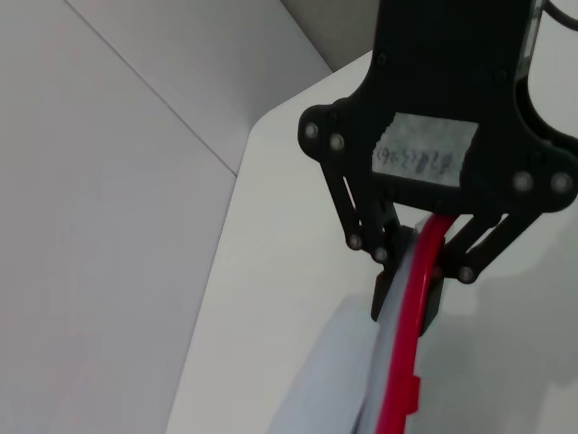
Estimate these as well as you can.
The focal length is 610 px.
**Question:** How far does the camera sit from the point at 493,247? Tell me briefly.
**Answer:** 0.126 m or so.

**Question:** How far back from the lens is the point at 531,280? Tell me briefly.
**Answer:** Estimated at 0.229 m.

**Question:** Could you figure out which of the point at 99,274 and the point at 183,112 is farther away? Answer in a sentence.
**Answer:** That would be the point at 183,112.

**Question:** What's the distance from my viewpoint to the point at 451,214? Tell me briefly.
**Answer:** About 0.126 m.

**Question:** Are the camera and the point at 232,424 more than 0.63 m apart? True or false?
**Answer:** False

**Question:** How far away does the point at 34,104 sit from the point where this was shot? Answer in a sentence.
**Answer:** Its depth is about 0.365 m.

